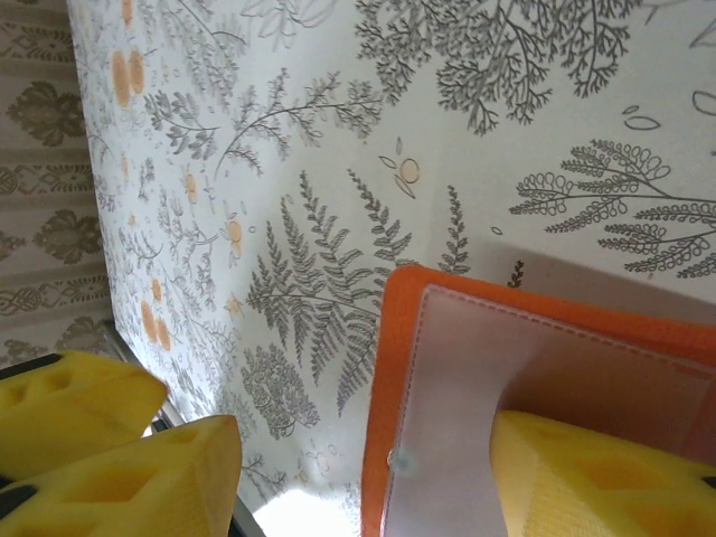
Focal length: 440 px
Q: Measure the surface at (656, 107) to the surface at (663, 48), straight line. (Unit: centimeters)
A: 1.0 centimeters
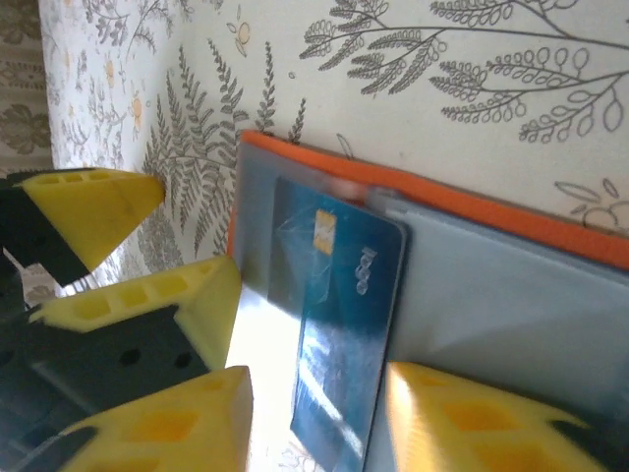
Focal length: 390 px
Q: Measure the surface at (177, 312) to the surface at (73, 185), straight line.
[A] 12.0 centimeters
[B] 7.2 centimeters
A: A
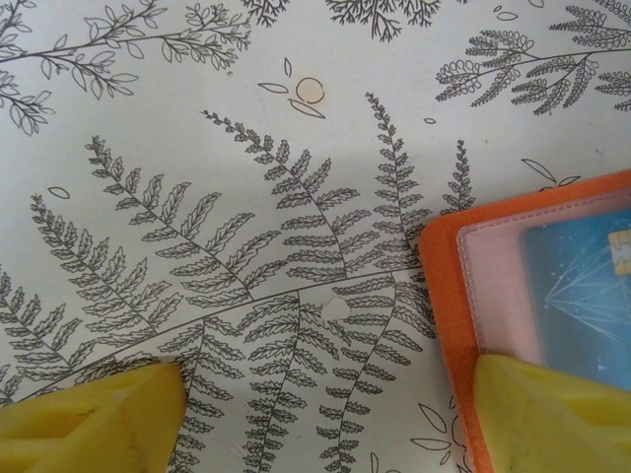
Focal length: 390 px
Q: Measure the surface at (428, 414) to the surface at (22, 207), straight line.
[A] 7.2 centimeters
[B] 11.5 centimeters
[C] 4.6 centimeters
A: B
